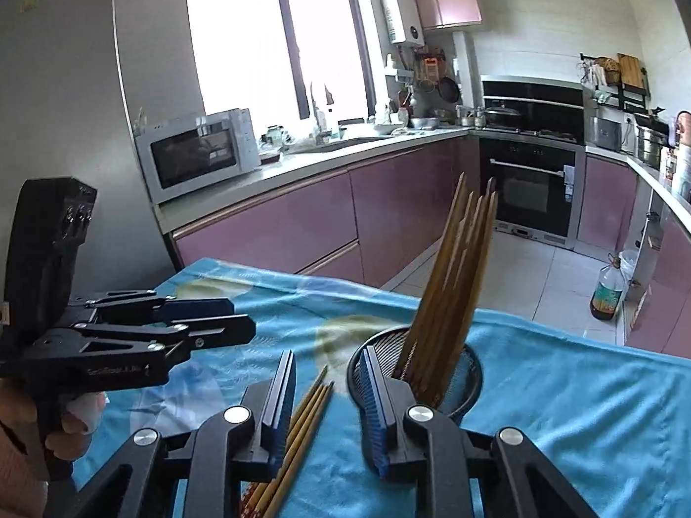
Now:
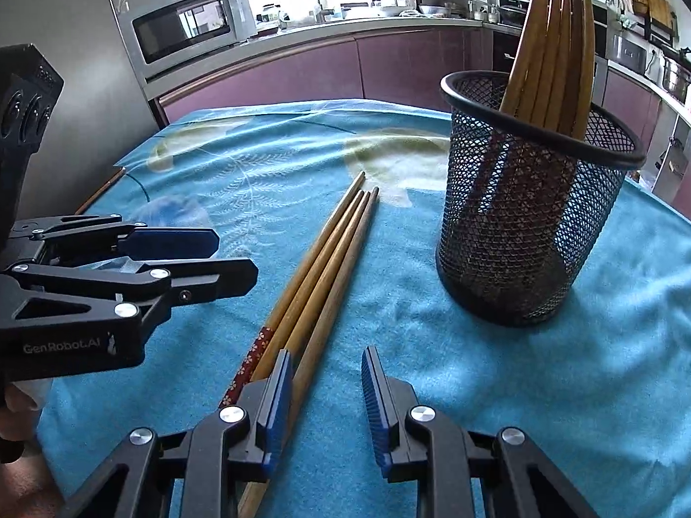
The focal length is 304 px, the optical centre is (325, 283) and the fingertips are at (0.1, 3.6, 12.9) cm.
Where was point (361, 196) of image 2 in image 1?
[321, 389]
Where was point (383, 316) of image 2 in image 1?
[323, 474]
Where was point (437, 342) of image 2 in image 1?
[353, 489]
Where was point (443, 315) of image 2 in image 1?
[358, 475]
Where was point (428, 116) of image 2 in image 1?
[382, 302]
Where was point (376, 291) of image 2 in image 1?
[322, 457]
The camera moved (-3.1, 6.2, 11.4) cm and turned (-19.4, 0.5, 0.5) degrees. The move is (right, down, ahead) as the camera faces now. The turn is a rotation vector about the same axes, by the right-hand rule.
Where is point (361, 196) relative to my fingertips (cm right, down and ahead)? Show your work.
Same point in image 1: (321, 389)
Lens distortion: too large to triangulate
Depth by eye ≈ 20.1 cm
Right of the camera ≈ 2.5 cm
Down from the camera ≈ -6.0 cm
From the fingertips = (right, down, depth) - fingertips = (2.5, -6.0, 20.1) - (0.1, 3.6, 12.9) = (2.4, -9.6, 7.2) cm
Between the fingers? no
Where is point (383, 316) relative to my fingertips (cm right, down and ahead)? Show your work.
Same point in image 1: (323, 474)
Lens distortion: noticeable, but triangulation still works here
Corrected for the turn = (323, 474) rotated by (19.4, -0.5, -0.5) degrees = (322, 352)
Disparity in x = 322 - 383 = -61 px
Pixels from centre = 322 - 325 = -3 px
Depth = (focal length × move right - pixels from centre × move ahead) / disparity = (304 × (-3.1) - (-3) × 11.4) / (-61) = (-942.4 - (-34.2)) / (-61) = -908.2 / (-61) = 14.9 cm
Right of the camera = (x - centre x) × depth / focal length = (383 - 325) × 14.9 / 304 = 2.8 cm
Down from the camera = (y - centre y) × depth / focal length = (316 - 283) × 14.9 / 304 = 1.6 cm
From the fingertips = (right, down, depth) - fingertips = (2.8, 1.6, 14.9) - (0.1, 3.6, 12.9) = (2.7, -2.0, 2.0) cm
Between the fingers? no
